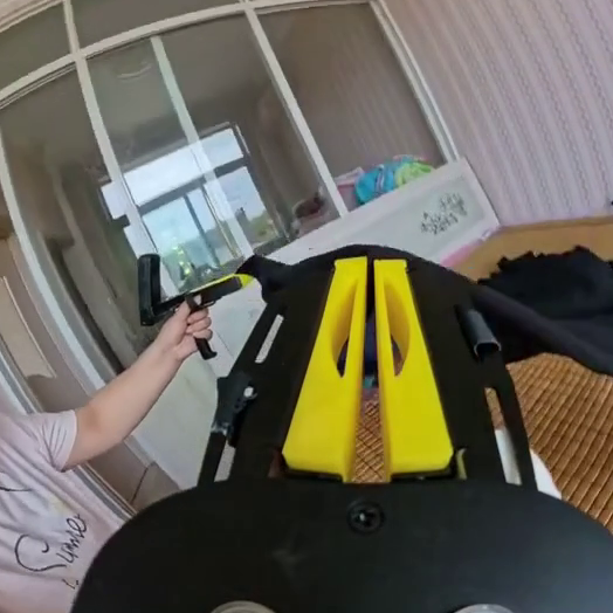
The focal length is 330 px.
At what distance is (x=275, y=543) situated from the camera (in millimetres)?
47

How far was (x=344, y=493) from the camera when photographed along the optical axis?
5.2cm

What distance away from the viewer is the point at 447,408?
0.217ft

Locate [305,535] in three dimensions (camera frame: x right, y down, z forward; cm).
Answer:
(-0.1, 3.7, 4.8)

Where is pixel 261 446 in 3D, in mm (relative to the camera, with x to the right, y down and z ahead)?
(-10, 29, 66)

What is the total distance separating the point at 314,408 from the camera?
0.235 ft

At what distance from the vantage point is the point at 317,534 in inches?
1.87

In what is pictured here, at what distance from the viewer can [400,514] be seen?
0.156 feet

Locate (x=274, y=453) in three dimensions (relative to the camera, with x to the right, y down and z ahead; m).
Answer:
(-0.007, 0.030, 0.065)

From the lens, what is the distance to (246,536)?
0.159ft

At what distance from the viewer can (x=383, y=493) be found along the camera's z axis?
0.167ft

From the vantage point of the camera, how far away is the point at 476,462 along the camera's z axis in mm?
57
